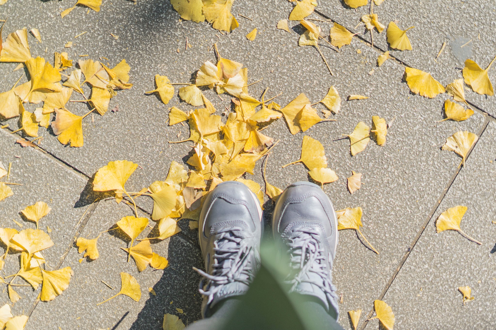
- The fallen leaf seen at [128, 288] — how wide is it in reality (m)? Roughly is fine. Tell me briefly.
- roughly 0.05 m
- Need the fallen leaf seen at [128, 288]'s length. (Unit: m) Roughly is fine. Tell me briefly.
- Looks like 0.08 m.
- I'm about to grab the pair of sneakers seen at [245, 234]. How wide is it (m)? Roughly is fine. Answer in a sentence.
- I'd say 0.23 m.
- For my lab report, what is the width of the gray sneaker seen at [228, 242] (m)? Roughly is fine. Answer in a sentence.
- My estimate is 0.10 m.
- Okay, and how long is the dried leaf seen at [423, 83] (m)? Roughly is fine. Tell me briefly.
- Probably 0.08 m.
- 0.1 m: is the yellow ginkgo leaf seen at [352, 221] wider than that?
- Nope.
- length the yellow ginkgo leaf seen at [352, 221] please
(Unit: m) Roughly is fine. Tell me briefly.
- around 0.10 m
